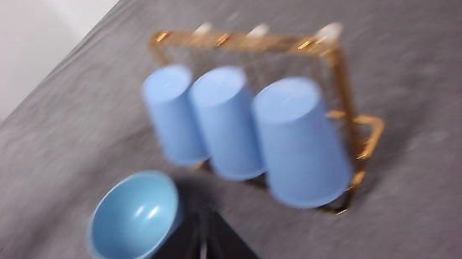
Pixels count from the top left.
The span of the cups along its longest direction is 123 millimeters.
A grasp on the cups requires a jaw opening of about 72 millimeters.
